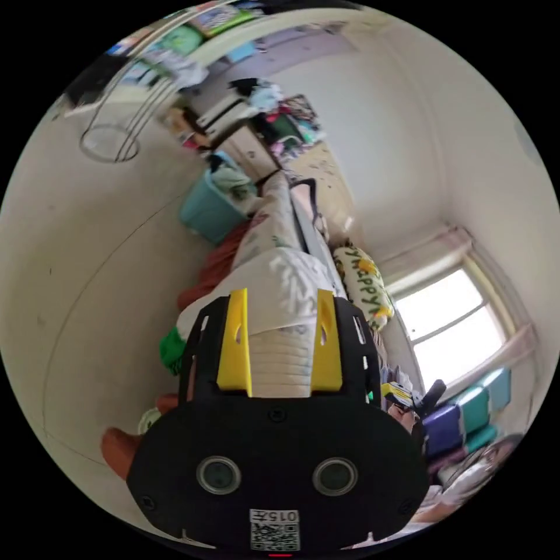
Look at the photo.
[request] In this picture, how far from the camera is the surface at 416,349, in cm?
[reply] 167.3cm.
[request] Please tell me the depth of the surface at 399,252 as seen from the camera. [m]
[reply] 2.269m.
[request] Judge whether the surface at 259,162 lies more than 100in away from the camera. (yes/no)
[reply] No.
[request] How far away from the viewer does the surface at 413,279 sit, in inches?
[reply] 80.2in.
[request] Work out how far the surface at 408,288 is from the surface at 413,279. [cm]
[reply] 19.3cm.
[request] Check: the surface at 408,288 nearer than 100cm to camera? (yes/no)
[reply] No.
